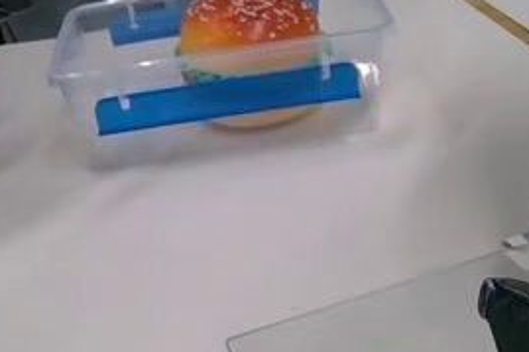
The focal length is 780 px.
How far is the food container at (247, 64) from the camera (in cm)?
44.1
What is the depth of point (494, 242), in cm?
35.3
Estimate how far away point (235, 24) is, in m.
0.46
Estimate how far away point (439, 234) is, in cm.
36.8
